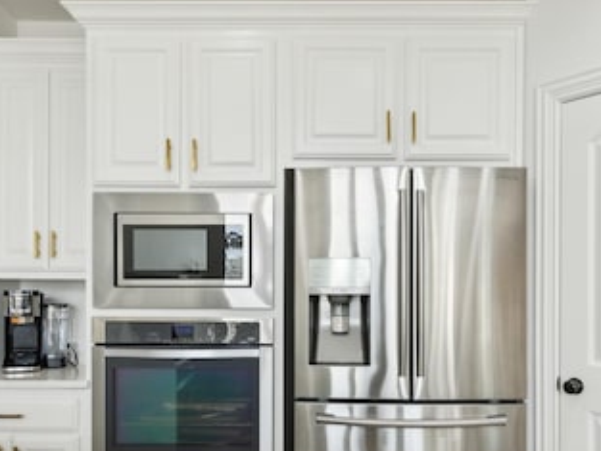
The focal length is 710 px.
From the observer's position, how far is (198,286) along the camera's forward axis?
9.68 feet

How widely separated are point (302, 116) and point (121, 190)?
813 millimetres

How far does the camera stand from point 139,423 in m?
2.88

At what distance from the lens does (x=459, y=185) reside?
273 centimetres

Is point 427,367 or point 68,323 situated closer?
point 427,367

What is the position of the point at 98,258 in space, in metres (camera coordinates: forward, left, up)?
(2.97, 0.83, -0.14)

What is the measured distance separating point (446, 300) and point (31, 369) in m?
1.99

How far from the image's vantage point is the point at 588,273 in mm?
2669

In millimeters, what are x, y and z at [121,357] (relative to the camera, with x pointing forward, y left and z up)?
(2906, 730, -545)

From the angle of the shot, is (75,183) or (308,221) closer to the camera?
(308,221)

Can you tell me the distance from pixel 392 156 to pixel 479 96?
424 millimetres

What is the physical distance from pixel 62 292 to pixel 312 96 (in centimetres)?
171

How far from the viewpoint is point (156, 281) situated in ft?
9.69

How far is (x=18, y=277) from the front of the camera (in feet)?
11.2

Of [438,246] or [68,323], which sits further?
[68,323]

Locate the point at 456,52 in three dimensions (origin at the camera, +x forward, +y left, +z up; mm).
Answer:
(3002, -642, 703)

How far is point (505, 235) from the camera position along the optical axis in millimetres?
2706

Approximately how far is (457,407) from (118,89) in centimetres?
190

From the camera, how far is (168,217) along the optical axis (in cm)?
298

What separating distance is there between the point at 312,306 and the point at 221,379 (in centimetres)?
51

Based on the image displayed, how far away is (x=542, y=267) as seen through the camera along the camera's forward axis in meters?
2.80
